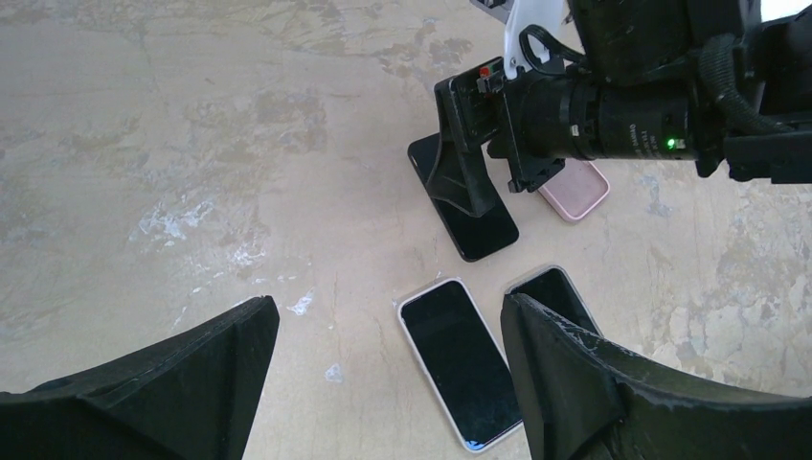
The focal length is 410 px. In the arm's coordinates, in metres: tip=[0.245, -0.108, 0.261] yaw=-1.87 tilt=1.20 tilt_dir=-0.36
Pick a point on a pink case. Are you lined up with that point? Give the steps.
Pink case: pixel (574, 192)
Where the gripper would land if lowered straight down: (359, 356)
Gap right in the image ≈ 0.240 m
Gap up in the image ≈ 0.187 m
Image right, in the arm's axes = (cos(yaw), sin(yaw)) = (cos(-1.87), sin(-1.87)) = (-0.295, -0.956)
Image up, in the arm's axes = (-sin(yaw), cos(yaw)) = (0.956, -0.295)
Move = gap right * image right + gap up * image up = 0.240 * (-0.295, -0.956) + 0.187 * (0.956, -0.295) = (0.108, -0.285) m
Goal = tip + move = (0.245, -0.108) + (0.108, -0.285) = (0.353, -0.393) m
Distance to move = sqrt(0.108^2 + (-0.285)^2) = 0.305 m
Lined up (within 0.02 m)? 0.305 >= 0.02, so no
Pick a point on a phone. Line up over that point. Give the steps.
Phone: pixel (463, 363)
Where the gripper would land if lowered straight down: (359, 356)
Gap right in the image ≈ 0.097 m
Gap up in the image ≈ -0.006 m
Image right, in the arm's axes = (cos(yaw), sin(yaw)) = (cos(-1.87), sin(-1.87)) = (-0.295, -0.956)
Image up, in the arm's axes = (-sin(yaw), cos(yaw)) = (0.956, -0.295)
Move = gap right * image right + gap up * image up = 0.097 * (-0.295, -0.956) + (-0.006) * (0.956, -0.295) = (-0.034, -0.091) m
Goal = tip + move = (0.245, -0.108) + (-0.034, -0.091) = (0.211, -0.199) m
Distance to move = sqrt((-0.034)^2 + (-0.091)^2) = 0.097 m
Lined up before the move (within 0.02 m)? 0.097 >= 0.02, so no
